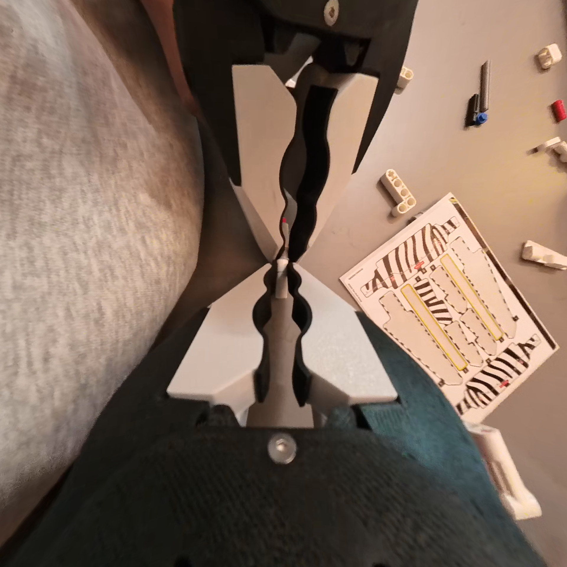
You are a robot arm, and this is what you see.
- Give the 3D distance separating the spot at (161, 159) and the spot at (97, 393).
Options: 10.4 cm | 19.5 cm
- 10.4 cm
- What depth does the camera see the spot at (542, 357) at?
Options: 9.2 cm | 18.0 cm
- 18.0 cm
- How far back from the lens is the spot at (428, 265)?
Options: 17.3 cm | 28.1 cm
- 17.3 cm
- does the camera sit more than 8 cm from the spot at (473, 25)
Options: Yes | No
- Yes
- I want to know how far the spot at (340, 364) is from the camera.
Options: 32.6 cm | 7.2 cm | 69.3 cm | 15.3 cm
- 7.2 cm
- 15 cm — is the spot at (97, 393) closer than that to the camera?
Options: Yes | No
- Yes
